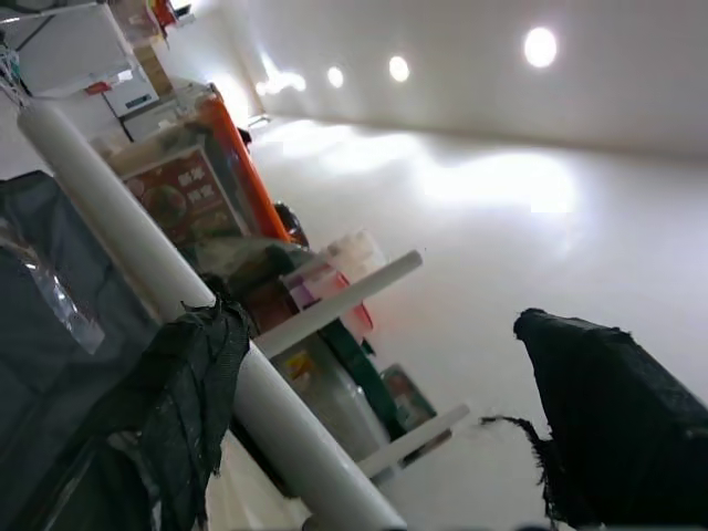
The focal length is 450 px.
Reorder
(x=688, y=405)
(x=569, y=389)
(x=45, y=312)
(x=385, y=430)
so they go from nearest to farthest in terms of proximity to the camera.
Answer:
(x=688, y=405) → (x=569, y=389) → (x=45, y=312) → (x=385, y=430)

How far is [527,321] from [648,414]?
0.038 metres

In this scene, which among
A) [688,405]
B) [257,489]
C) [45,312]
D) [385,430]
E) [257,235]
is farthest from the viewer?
[257,235]

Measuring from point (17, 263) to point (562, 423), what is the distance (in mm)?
472

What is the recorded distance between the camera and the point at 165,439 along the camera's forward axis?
0.065 metres

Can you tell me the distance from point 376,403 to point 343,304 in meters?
0.313

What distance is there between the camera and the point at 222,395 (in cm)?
8.7

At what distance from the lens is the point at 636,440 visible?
6.8 cm

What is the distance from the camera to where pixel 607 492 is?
0.073 metres

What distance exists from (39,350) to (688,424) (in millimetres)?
440

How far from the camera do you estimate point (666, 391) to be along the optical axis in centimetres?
6.7

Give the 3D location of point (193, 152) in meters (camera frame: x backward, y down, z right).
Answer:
(-0.991, -0.251, -0.365)

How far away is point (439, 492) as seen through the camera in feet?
3.046

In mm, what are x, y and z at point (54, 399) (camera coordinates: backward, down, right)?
(-357, 107, -242)

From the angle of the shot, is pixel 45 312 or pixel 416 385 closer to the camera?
pixel 45 312

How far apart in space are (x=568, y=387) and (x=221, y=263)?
1.034 meters

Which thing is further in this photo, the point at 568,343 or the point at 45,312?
the point at 45,312

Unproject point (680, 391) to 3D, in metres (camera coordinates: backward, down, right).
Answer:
(-0.067, 0.019, 0.048)

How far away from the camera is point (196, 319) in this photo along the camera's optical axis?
0.284ft

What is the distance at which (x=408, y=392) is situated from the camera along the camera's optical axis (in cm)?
115.9

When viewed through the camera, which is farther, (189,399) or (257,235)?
(257,235)

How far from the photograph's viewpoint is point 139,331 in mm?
634

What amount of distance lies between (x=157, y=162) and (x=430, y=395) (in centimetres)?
85.6
